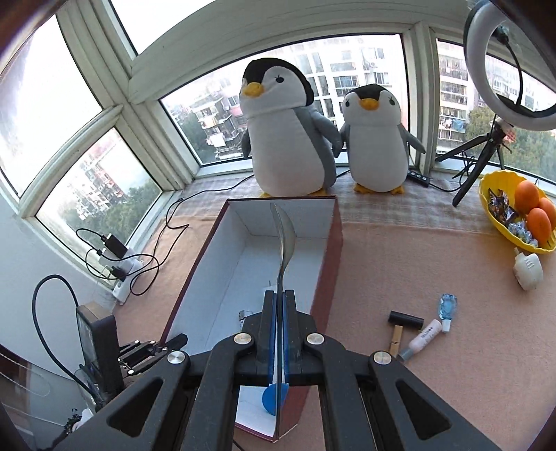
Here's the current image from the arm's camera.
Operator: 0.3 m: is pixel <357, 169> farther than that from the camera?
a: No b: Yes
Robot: b
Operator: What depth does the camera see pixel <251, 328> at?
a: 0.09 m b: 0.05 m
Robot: a
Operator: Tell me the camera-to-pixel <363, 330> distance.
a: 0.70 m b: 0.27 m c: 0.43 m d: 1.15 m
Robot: b
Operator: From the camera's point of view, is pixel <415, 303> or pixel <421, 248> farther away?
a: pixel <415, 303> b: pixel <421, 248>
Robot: b
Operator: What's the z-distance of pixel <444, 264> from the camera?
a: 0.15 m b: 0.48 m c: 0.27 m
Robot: c
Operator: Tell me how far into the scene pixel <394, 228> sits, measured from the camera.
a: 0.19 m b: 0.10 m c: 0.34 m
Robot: c
